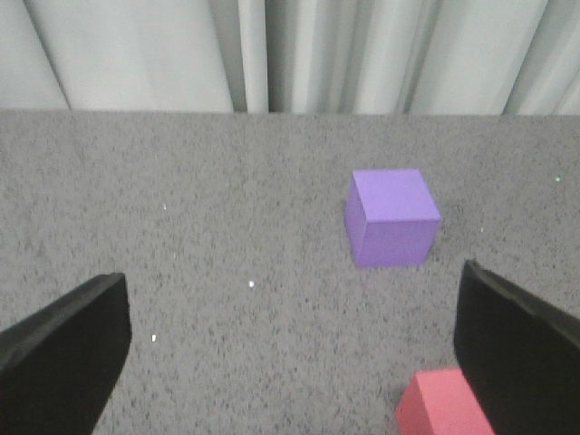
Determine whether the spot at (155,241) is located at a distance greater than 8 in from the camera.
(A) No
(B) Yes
B
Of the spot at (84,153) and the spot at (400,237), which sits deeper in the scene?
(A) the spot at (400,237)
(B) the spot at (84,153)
B
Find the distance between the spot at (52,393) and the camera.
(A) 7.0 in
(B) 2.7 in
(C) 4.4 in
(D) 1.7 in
B
